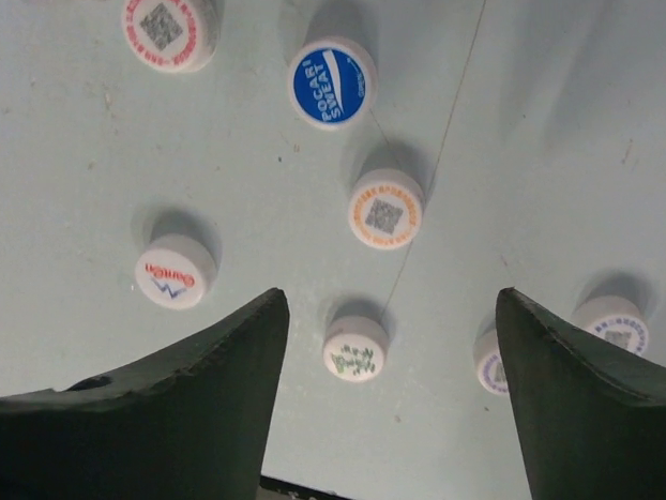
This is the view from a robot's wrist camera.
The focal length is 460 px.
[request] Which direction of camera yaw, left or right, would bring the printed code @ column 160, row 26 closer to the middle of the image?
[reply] left
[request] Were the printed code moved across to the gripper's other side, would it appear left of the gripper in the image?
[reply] no
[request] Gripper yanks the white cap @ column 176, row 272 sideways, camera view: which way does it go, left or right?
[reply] right
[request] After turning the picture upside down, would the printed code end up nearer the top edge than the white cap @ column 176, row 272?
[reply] no
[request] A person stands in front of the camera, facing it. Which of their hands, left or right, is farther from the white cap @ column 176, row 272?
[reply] left
